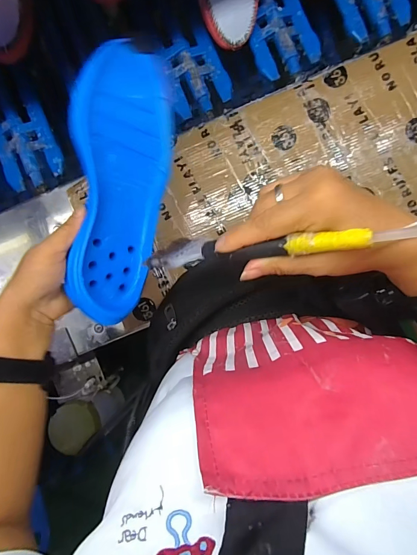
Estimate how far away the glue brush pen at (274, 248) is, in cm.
24.1
